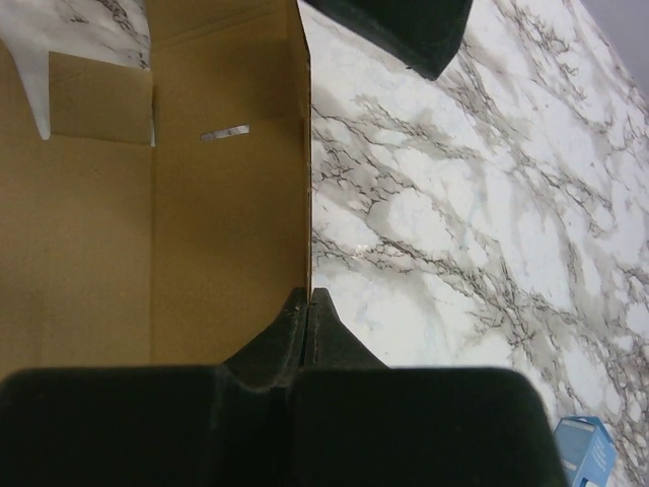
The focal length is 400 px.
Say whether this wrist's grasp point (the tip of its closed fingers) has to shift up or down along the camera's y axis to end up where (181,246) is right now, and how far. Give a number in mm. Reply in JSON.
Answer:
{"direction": "up", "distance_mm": 19}

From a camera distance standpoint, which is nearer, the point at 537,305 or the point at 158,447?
the point at 158,447

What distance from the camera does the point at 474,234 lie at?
1.077ft

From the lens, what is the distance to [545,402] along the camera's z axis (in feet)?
1.150

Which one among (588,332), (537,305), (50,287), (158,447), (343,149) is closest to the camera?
(158,447)

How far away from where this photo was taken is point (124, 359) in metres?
0.197

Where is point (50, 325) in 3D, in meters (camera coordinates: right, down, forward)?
(-0.130, 0.037, 0.184)

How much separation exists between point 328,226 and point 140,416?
23.3cm

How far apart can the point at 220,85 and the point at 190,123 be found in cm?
2.5

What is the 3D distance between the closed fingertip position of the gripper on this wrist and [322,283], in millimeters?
108

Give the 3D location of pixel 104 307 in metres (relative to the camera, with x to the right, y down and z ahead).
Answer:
(-0.110, 0.031, 0.195)

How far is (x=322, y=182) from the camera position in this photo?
0.265 meters

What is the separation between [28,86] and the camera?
192mm

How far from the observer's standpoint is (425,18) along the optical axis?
96 millimetres

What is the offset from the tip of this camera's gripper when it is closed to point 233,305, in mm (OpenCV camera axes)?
(-40, 10, 45)

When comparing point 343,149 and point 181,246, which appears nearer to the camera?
point 181,246

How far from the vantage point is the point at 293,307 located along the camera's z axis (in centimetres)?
12.1

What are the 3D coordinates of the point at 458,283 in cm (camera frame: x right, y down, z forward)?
(10.4, 3.0, 31.4)

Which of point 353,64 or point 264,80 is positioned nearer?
point 264,80

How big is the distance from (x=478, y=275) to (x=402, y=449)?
0.318 m

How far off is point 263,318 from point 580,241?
1.182ft

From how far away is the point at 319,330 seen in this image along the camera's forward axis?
101mm

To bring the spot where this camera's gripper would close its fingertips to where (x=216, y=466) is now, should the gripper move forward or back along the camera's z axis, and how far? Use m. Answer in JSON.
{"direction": "back", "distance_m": 0.110}

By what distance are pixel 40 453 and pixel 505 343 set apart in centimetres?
35.5

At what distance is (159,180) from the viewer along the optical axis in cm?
20.9

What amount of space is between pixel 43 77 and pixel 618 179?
539mm

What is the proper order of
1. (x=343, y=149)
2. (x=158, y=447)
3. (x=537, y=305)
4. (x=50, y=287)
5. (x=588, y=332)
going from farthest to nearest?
1. (x=588, y=332)
2. (x=537, y=305)
3. (x=343, y=149)
4. (x=50, y=287)
5. (x=158, y=447)
